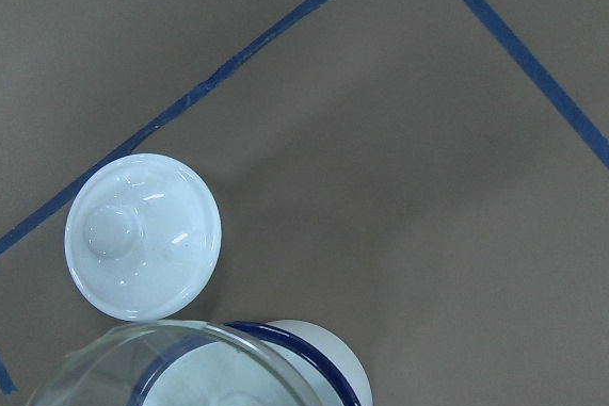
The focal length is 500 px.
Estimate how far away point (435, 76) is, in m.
0.300
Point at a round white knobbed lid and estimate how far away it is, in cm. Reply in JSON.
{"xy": [144, 225], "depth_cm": 29.5}
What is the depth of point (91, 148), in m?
0.343
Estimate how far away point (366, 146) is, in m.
0.305
